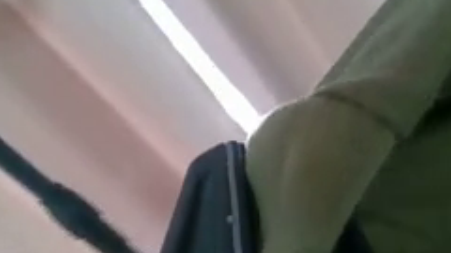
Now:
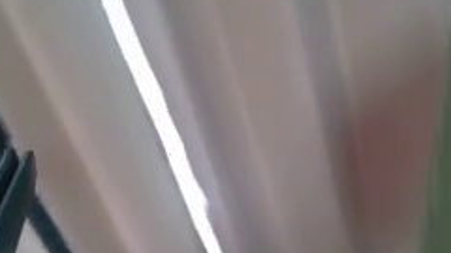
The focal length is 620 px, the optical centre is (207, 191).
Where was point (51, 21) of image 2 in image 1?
[117, 65]
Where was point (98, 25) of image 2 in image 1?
[164, 57]
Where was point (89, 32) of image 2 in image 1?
[157, 66]
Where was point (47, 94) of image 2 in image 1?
[134, 132]
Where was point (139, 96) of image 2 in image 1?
[225, 114]
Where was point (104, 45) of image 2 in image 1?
[175, 75]
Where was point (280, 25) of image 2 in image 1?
out of view
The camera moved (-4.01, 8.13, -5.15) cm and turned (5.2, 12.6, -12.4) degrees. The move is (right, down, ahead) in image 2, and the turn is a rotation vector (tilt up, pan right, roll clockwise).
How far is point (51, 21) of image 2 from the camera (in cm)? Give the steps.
In image 1: (117, 65)
Lens distortion: small
Without the rotation = (117, 65) rotated by (-5.2, -12.6, 12.4) degrees = (-1, 85)
Parallax in y = 85 - 21 = 64 px
Pixels from centre = 85 - 191 = -106 px
Depth = (focal length * move down - pixels from centre * move ahead) / parallax = (620 * 8.13 - (-106) * (-5.15)) / 64 = (5040.6 - 545.9) / 64 = 4494.7 / 64 = 70.2 cm
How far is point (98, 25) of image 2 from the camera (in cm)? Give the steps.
In image 1: (164, 57)
Lens distortion: small
Without the rotation = (164, 57) rotated by (-5.2, -12.6, 12.4) degrees = (50, 90)
Parallax in y = 90 - 25 = 65 px
Pixels from centre = 90 - 191 = -101 px
Depth = (focal length * move down - pixels from centre * move ahead) / parallax = (620 * 8.13 - (-101) * (-5.15)) / 65 = (5040.6 - 520.15) / 65 = 4520.45 / 65 = 69.5 cm
